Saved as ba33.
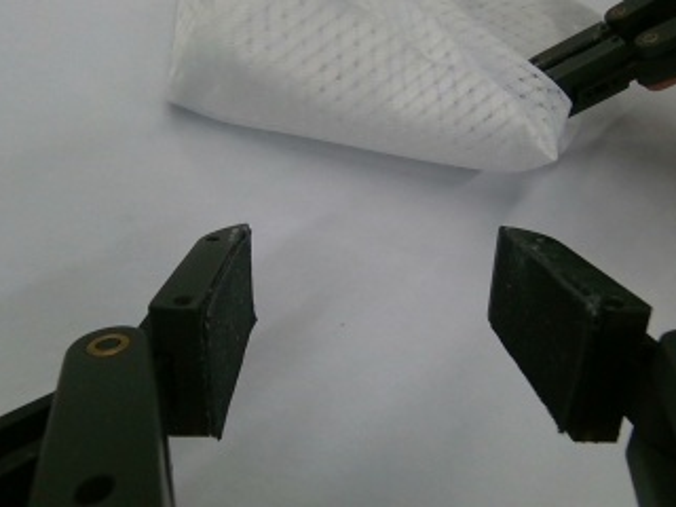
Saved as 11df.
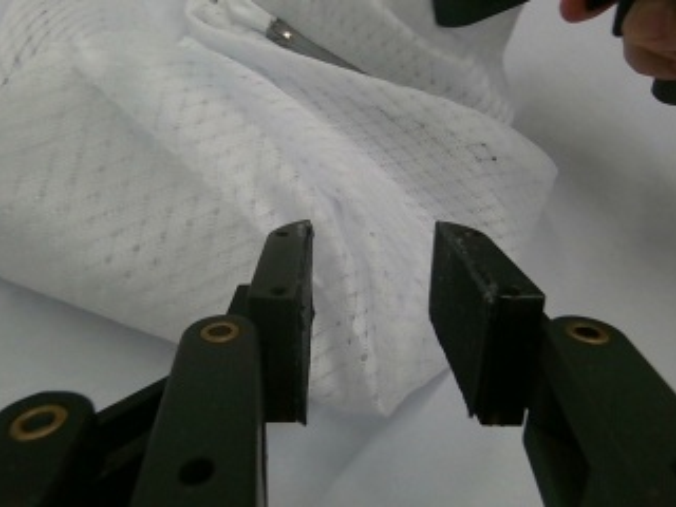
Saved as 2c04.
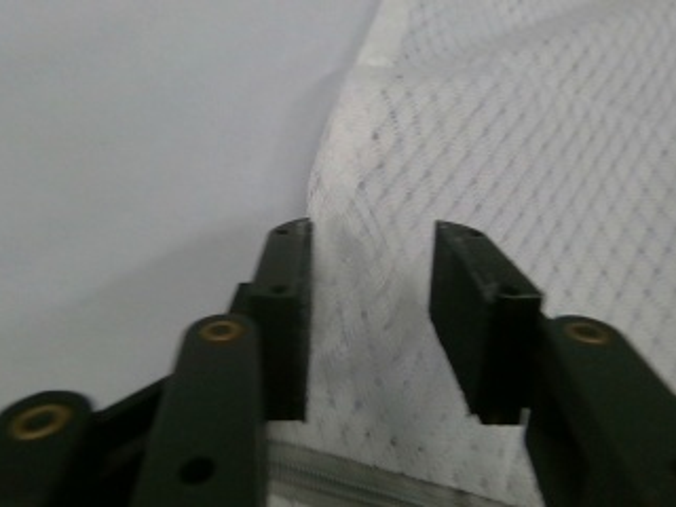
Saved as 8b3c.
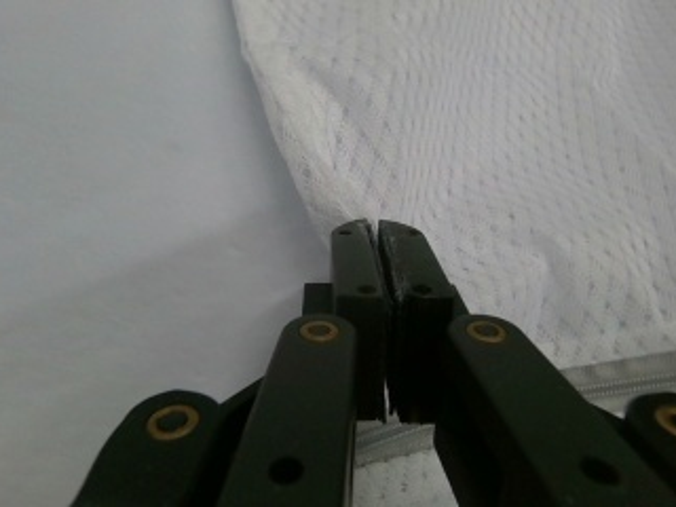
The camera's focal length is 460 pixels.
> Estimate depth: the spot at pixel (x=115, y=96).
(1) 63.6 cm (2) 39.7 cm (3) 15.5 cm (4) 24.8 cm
(3) 15.5 cm
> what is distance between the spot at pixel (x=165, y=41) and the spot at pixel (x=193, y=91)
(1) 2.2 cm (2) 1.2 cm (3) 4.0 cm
(1) 2.2 cm
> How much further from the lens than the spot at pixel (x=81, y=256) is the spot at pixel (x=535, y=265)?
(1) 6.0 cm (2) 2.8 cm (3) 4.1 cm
(3) 4.1 cm
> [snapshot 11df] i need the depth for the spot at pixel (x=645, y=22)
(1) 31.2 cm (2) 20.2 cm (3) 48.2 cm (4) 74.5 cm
(2) 20.2 cm
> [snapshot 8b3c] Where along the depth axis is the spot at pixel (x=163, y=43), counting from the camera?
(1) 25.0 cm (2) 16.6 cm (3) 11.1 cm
(2) 16.6 cm
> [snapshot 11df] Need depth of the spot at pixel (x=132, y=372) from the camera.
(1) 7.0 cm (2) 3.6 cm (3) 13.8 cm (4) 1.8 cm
(3) 13.8 cm
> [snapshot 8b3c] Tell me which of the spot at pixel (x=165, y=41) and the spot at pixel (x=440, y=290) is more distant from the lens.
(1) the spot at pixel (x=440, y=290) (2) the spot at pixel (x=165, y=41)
(2) the spot at pixel (x=165, y=41)
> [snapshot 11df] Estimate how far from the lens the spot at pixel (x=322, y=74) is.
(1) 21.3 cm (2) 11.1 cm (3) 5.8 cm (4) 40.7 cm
(1) 21.3 cm
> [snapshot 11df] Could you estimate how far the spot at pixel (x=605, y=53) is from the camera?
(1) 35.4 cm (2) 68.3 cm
(1) 35.4 cm
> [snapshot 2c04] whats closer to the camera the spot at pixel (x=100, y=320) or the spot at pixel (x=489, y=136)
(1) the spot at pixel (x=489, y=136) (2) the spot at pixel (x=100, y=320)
(2) the spot at pixel (x=100, y=320)
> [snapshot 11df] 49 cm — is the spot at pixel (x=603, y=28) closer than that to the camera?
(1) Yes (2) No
(1) Yes
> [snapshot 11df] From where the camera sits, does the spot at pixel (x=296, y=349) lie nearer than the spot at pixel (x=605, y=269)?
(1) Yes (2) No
(1) Yes
